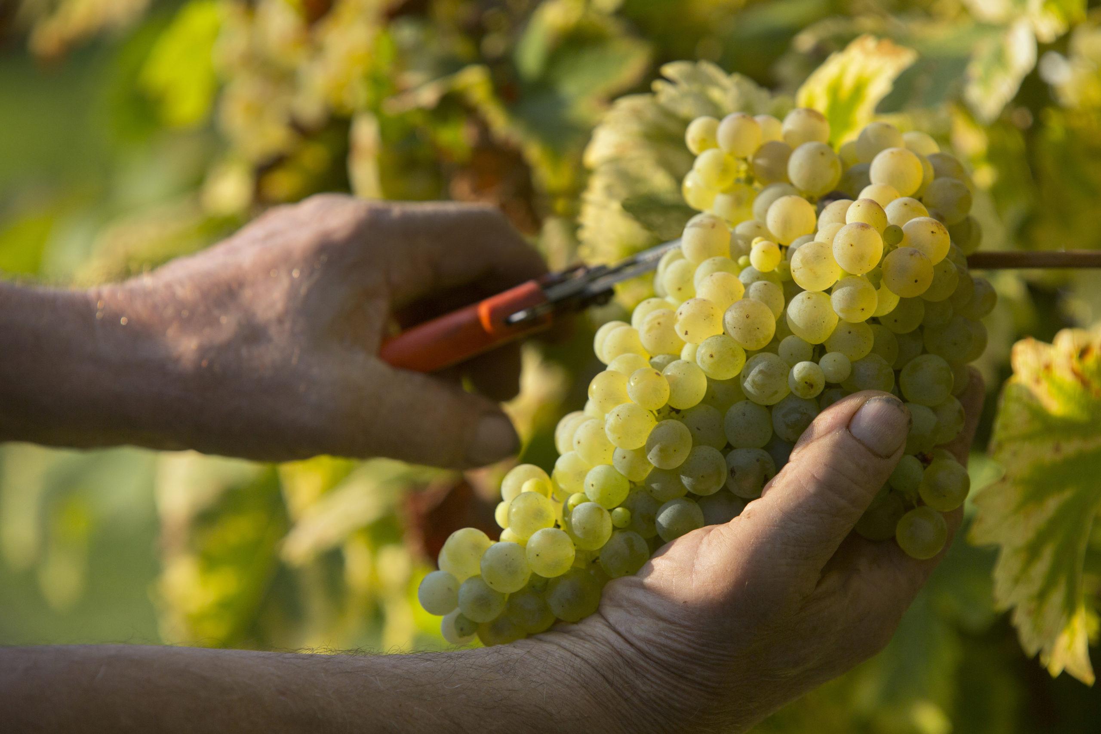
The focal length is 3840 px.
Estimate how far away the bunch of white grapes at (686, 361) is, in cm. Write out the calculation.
Endpoints: (813, 108), (502, 644)
True span ≈ 17.4 cm
Span in the image = sqrt((813 - 502)^2 + (644 - 108)^2) = 620 px
Distance = focal length * true span / span in the image = 3840 * 17.4 / 620 = 107.8 cm
